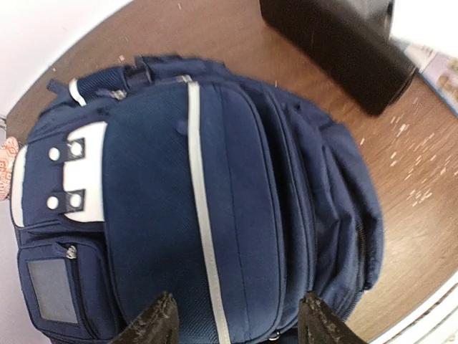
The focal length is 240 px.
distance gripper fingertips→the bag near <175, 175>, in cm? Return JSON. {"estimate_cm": 12.1}
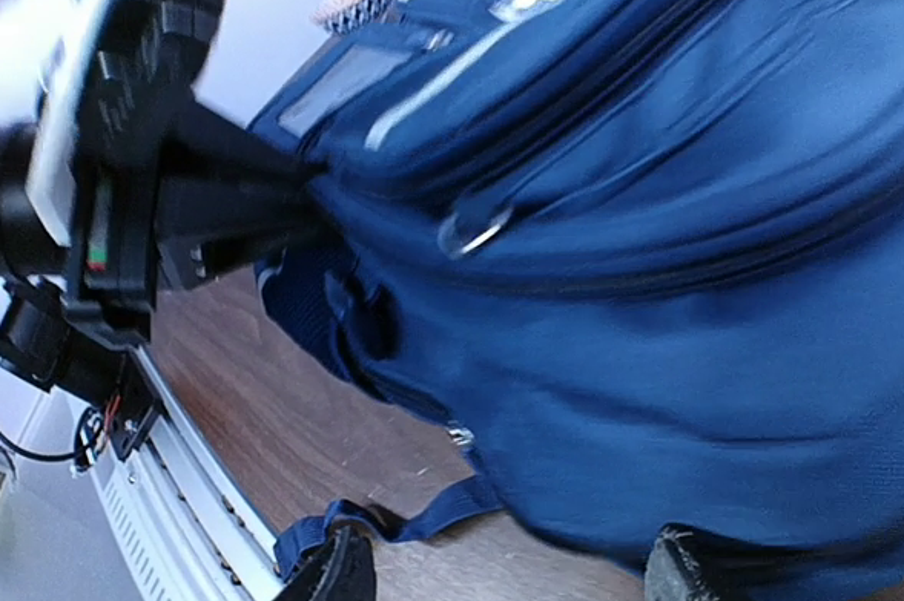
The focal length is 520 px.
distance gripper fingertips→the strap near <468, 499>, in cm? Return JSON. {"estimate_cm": 14.2}
